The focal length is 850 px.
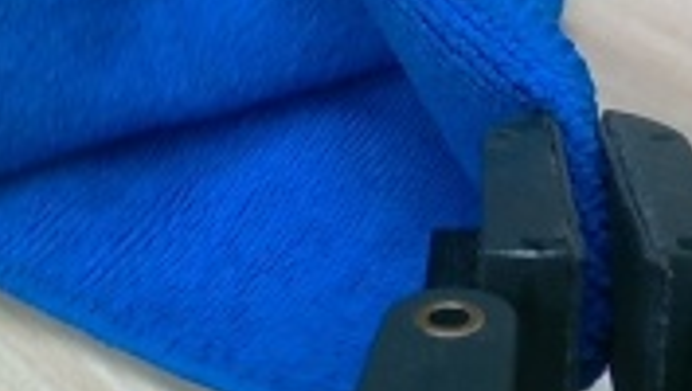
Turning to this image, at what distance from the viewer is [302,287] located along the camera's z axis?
0.539 feet

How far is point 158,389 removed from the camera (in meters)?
0.17

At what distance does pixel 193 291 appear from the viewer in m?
0.17

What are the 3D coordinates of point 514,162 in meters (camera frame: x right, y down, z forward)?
(0.019, -0.004, 0.092)

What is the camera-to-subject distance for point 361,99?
0.18 meters

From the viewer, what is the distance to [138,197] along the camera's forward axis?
183 millimetres

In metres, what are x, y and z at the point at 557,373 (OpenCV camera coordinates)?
(0.019, 0.016, 0.075)

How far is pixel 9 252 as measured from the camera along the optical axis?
184mm

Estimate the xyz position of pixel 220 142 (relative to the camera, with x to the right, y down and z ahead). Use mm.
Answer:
(-25, -11, 186)

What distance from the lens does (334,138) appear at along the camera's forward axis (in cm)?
18.0

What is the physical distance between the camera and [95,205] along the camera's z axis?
184mm

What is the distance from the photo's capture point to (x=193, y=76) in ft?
0.60
